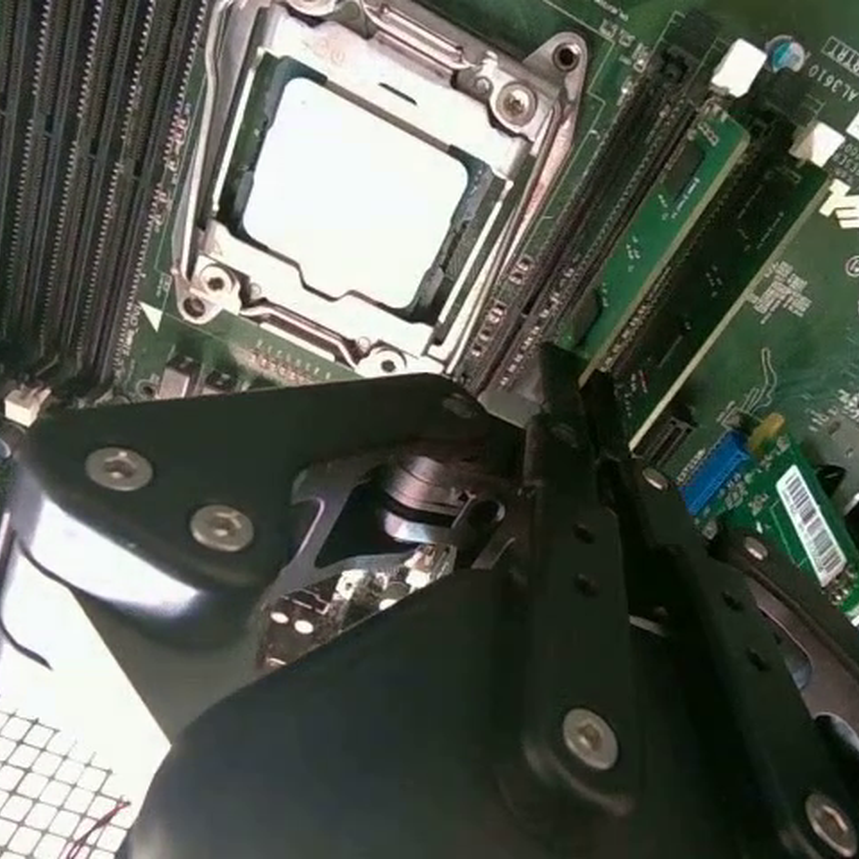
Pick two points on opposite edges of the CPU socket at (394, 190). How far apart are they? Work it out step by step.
Physical size ≈ 7.8 cm
Opposite edges: (195, 154), (533, 215)
Size in the image = sqrt((533 - 195)^2 + (215 - 154)^2) = 343 px
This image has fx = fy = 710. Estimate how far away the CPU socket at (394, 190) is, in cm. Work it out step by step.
Distance from the camera = focal length * physical size / size in the image = 710 * 7.8 / 343 = 16.1 cm
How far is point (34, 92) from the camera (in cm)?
15.6
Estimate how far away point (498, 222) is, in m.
0.16
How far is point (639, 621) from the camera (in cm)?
9.9
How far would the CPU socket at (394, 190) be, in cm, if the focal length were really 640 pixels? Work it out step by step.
Distance from the camera = focal length * physical size / size in the image = 640 * 7.8 / 343 = 14.6 cm
